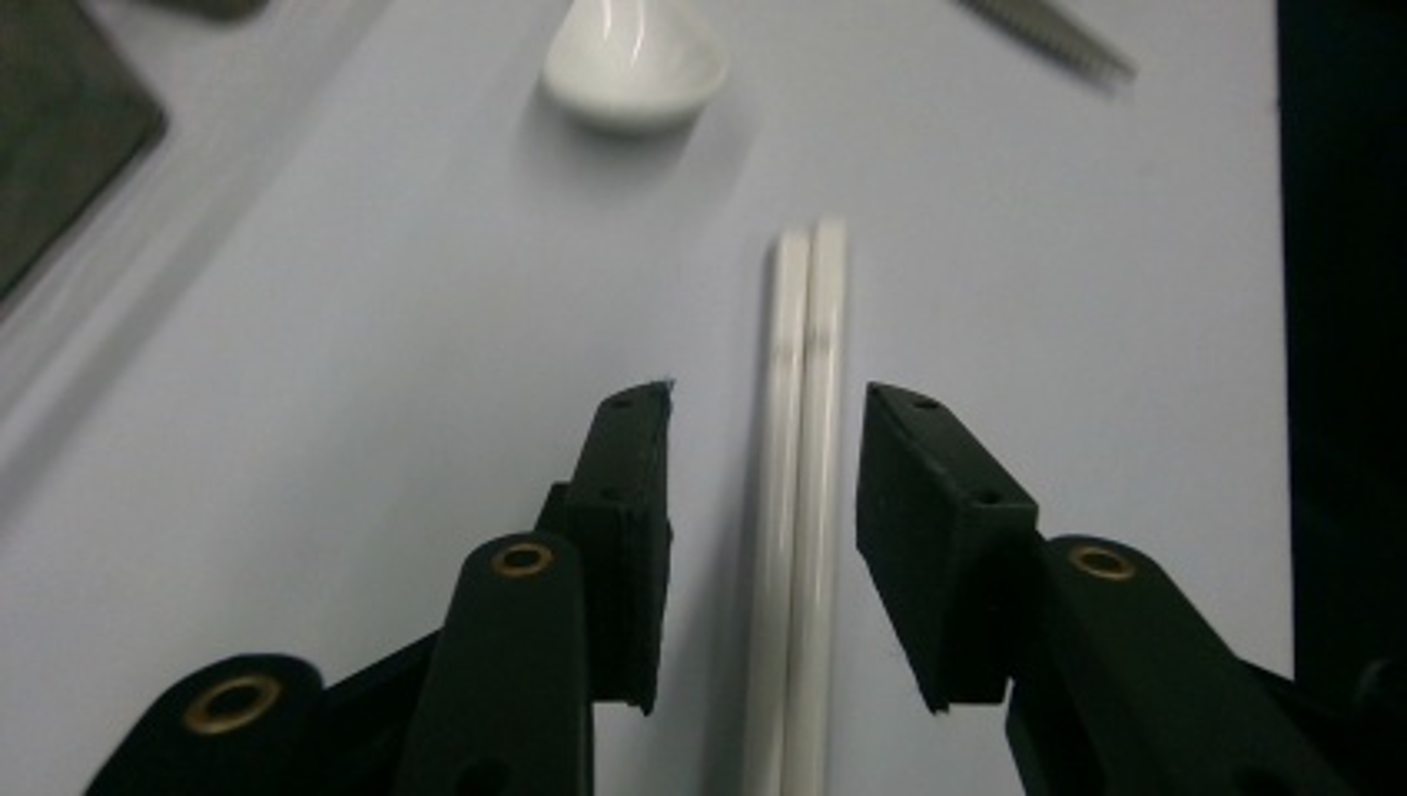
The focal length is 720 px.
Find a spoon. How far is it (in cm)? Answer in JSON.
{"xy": [638, 58], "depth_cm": 18.9}
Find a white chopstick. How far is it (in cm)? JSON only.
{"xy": [794, 247], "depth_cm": 16.7}
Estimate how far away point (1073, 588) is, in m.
0.065
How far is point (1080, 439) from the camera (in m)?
0.151
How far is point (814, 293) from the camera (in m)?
0.163
